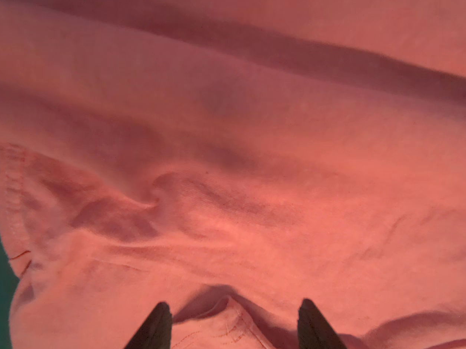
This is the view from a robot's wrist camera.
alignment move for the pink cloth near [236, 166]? Right by 0.002 meters; up by 0.029 meters.
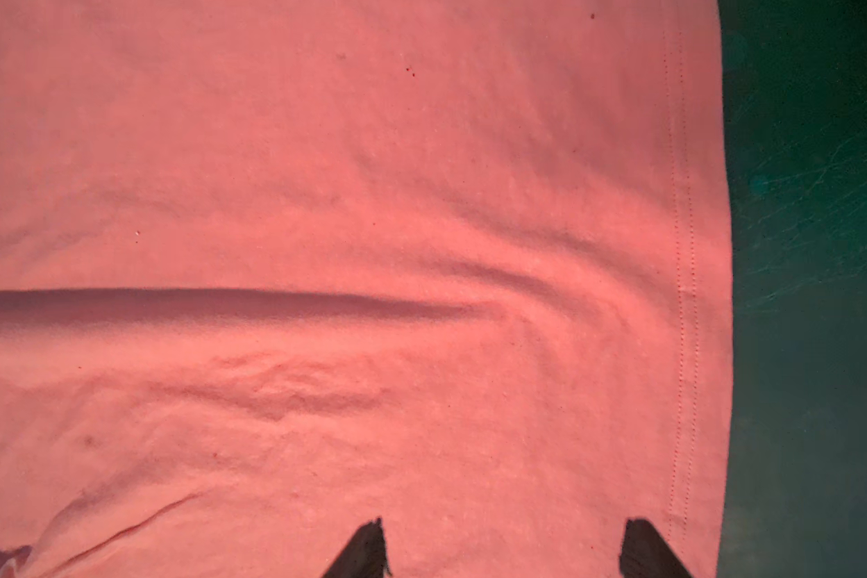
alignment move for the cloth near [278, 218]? Left by 0.105 meters; up by 0.013 meters.
